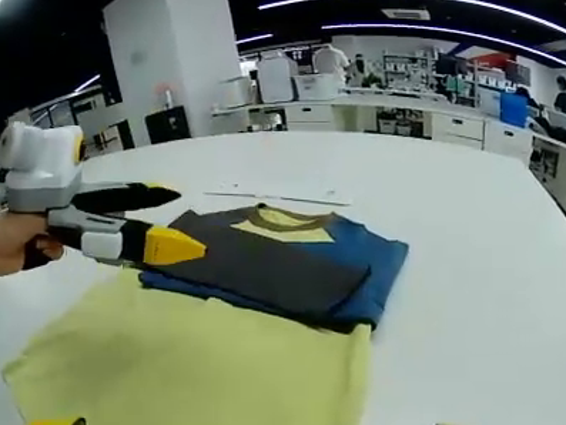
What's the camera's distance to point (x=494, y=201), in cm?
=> 47.6 cm.
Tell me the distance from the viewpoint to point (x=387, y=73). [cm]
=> 567.4 cm.
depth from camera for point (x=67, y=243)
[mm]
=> 192 mm.
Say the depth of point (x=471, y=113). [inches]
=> 78.3 in.
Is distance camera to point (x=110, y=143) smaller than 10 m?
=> Yep.
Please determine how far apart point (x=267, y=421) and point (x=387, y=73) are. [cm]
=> 673.6 cm.
